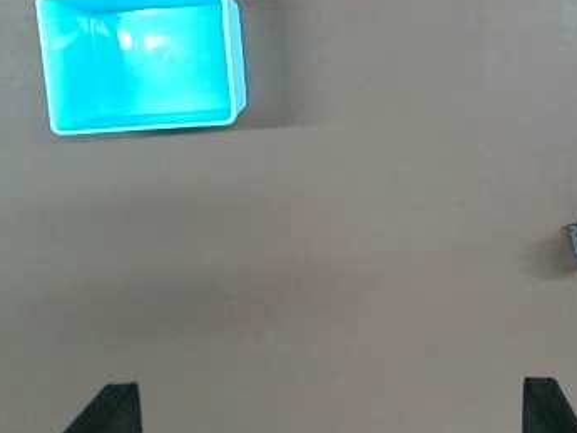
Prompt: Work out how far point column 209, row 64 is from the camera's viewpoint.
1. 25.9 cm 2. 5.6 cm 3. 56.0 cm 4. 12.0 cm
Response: 3. 56.0 cm

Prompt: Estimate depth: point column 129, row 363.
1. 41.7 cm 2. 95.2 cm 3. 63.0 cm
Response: 3. 63.0 cm

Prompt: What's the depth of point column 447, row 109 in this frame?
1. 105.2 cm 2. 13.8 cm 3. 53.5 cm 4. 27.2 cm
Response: 3. 53.5 cm

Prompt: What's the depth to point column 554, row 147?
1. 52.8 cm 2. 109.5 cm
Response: 1. 52.8 cm

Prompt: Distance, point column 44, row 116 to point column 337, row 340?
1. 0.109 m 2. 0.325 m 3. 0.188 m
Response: 2. 0.325 m

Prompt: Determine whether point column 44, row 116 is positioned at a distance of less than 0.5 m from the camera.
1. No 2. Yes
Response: 1. No

